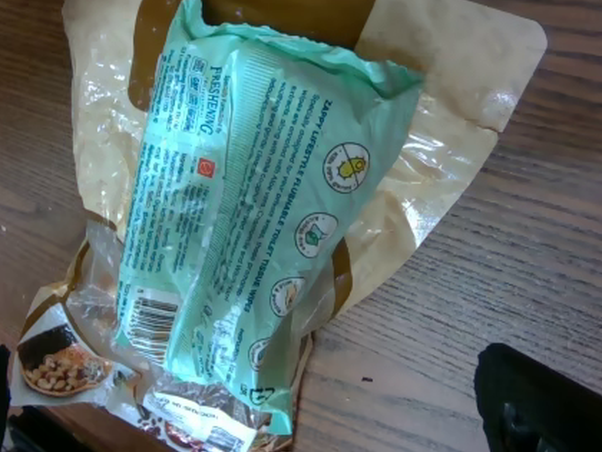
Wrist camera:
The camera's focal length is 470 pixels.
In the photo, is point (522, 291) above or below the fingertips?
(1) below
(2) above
2
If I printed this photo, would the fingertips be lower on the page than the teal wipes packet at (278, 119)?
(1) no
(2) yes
2
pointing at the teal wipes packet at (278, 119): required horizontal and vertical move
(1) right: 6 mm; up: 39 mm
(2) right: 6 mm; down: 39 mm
1
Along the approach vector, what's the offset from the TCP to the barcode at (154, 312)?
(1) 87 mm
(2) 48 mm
2
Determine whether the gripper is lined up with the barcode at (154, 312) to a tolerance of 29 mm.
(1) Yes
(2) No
2
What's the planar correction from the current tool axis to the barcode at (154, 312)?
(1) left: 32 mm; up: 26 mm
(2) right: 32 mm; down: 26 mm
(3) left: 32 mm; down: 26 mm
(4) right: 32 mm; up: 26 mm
3
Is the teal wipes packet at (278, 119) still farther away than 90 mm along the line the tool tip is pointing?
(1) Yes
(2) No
2
